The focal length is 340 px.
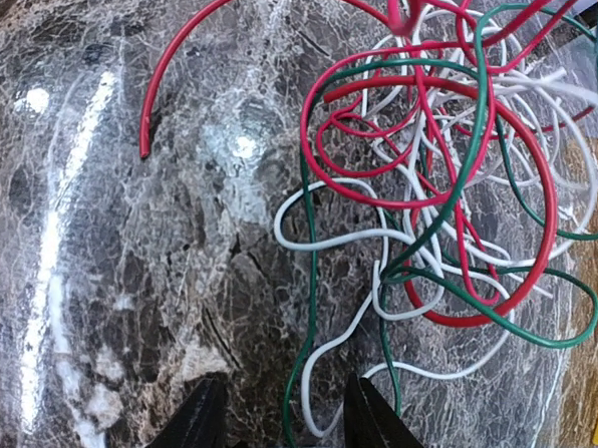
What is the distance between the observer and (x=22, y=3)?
3.47 inches

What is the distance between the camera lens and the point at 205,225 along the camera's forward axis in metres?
0.10

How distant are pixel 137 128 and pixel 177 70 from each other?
0.089ft

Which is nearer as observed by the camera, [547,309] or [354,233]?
[354,233]

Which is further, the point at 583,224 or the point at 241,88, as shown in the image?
the point at 583,224

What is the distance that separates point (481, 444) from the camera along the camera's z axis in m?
0.14

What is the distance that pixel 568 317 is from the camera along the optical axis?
0.603 ft

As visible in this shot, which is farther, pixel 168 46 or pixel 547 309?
pixel 547 309

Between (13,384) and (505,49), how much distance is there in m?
0.34

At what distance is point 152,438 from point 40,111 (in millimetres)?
113

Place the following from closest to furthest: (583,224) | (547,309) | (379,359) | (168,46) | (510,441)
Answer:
1. (168,46)
2. (379,359)
3. (510,441)
4. (547,309)
5. (583,224)

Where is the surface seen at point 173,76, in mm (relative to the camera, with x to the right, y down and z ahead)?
(-44, -53, 109)

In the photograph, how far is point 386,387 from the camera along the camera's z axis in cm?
12.0

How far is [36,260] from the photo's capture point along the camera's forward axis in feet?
0.27

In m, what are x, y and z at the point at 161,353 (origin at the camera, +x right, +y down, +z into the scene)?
(-0.041, 0.039, 0.093)

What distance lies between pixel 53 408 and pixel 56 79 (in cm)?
10.9

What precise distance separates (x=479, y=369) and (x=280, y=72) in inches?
6.32

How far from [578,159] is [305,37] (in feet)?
0.87

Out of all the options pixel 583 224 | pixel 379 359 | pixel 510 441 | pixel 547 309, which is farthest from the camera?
pixel 583 224

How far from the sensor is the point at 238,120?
116 millimetres

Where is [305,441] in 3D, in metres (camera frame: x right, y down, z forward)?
(0.003, 0.076, 0.104)

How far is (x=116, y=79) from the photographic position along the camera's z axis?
0.10 metres

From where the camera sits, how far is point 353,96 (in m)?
0.14
